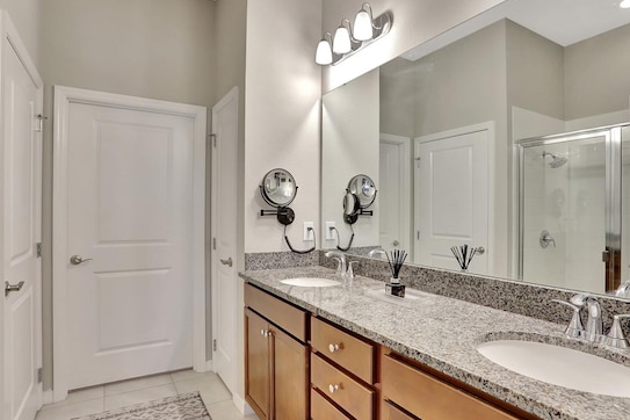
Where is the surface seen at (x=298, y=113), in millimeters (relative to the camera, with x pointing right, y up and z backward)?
(-105, 648, -2491)

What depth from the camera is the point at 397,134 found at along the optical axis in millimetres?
2007

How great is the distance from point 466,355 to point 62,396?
9.01ft

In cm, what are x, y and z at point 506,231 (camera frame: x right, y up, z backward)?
(75, -8, -143)

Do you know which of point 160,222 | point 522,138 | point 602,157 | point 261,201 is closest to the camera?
point 602,157

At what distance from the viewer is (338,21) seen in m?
2.43

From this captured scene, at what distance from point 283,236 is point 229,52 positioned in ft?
4.43

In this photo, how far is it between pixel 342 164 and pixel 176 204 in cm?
139

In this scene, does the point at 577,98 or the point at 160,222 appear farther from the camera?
the point at 160,222

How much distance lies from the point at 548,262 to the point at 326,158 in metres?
1.55

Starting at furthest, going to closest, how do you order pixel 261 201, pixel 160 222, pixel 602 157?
pixel 160 222
pixel 261 201
pixel 602 157

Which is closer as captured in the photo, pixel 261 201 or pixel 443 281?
pixel 443 281

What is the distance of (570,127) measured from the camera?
4.01 ft

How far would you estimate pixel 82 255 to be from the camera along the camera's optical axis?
8.79 ft

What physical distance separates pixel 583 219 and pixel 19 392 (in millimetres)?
2656

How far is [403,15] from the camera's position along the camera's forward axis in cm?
191

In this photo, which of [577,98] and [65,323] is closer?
[577,98]

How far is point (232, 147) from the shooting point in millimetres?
2535

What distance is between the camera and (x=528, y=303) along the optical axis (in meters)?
1.29

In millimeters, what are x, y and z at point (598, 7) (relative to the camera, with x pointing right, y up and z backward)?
(918, 656, -1152)

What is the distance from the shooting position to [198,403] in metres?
2.49

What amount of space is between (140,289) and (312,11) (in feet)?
7.74

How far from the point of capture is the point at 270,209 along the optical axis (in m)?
2.38
